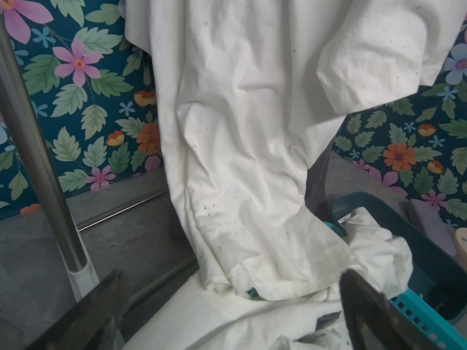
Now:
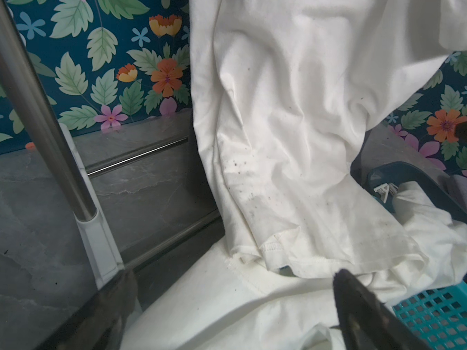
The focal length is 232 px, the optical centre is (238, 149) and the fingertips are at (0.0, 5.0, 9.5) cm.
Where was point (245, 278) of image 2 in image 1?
[218, 304]
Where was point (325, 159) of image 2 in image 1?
[281, 194]
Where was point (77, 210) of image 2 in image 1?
[69, 262]
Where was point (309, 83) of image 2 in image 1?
[255, 135]
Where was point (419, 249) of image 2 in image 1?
[358, 260]
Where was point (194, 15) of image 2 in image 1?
[160, 93]
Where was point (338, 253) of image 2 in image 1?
[296, 274]
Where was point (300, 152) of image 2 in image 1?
[259, 190]
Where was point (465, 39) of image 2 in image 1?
[343, 106]
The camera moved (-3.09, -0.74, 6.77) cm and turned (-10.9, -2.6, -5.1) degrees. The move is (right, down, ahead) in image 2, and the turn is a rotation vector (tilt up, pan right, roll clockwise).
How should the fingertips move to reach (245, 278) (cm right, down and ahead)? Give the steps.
Match in image 1: (218, 304)
Lens distortion: small, but non-square pixels can throw off triangulation
Depth by eye ≈ 22.7 cm
Right of the camera ≈ 0.8 cm
Down from the camera ≈ 11.9 cm
From the fingertips = (right, down, depth) - fingertips = (0.8, 11.9, 22.7) - (0.0, 5.0, 9.5) = (0.8, 6.9, 13.2) cm
Is that point where the fingertips would close? no
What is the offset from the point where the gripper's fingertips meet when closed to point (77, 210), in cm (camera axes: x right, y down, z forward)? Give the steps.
Match in image 1: (69, 262)
Lens distortion: small, but non-square pixels can throw off triangulation
Depth by eye ≈ 26.3 cm
Right of the camera ≈ -18.2 cm
Down from the camera ≈ 6.5 cm
From the fingertips = (right, down, depth) - fingertips = (-18.2, 6.5, 26.3) - (0.0, 5.0, 9.5) = (-18.2, 1.5, 16.8) cm
Is that point where the fingertips would close? no
